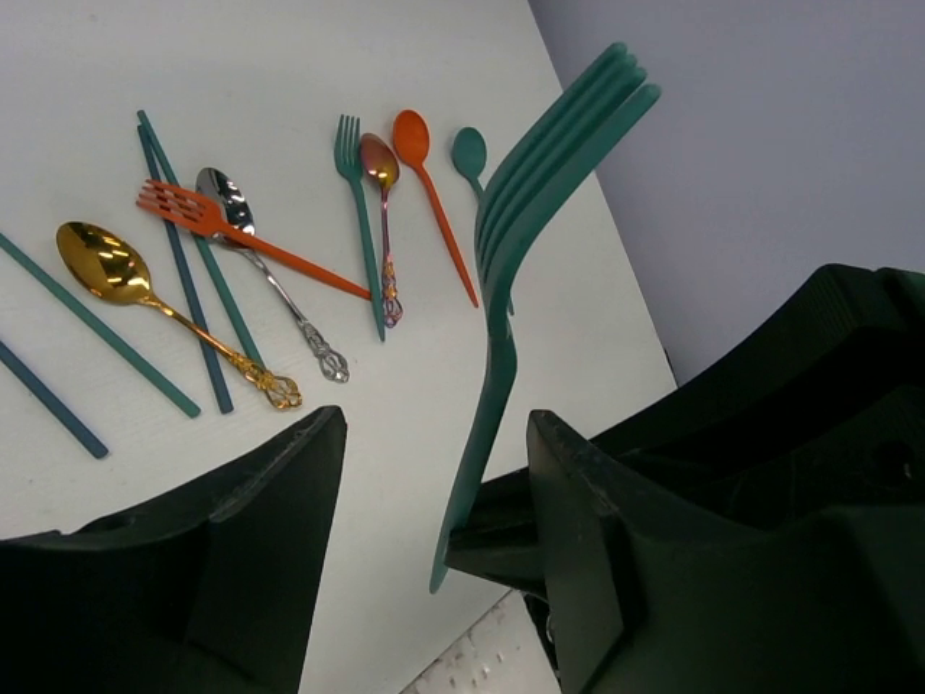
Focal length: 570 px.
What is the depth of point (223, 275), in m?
0.36
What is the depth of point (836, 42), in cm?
51.2
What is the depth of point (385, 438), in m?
0.41
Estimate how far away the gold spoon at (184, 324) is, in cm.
31.2
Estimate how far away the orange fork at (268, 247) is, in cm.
36.5
